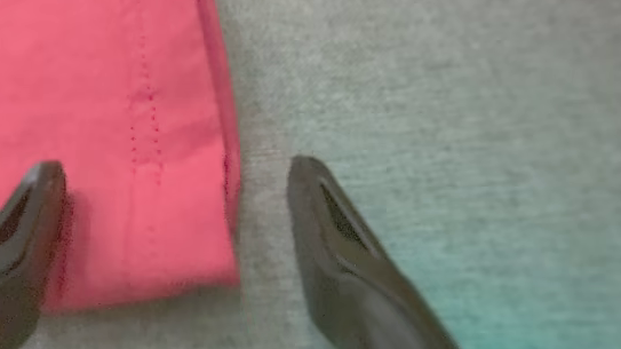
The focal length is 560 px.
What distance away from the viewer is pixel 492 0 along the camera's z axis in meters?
0.139

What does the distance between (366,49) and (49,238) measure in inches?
3.16

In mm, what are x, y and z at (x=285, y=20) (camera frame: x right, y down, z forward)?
(-6, -37, 137)

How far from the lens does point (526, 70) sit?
0.421ft

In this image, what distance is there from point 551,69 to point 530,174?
26 mm

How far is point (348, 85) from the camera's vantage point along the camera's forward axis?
127mm

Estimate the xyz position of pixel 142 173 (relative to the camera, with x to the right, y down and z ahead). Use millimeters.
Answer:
(-32, 0, 105)

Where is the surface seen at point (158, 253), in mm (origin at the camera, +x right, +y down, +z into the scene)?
(-26, 14, 95)

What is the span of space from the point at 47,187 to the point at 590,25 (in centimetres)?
11.7

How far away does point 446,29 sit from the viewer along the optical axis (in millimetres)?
135

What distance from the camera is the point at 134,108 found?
0.371 feet

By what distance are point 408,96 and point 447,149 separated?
1.4cm

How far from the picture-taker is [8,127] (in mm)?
112

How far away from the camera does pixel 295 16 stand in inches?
5.41

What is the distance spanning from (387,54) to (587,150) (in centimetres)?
4.2

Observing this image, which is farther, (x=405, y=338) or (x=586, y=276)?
(x=586, y=276)

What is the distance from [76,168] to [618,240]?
3.80 inches

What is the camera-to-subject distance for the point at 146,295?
3.70 inches

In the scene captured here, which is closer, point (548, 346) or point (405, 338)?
point (405, 338)

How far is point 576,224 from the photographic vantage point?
11.1cm

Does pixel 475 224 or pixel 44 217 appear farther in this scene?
pixel 475 224
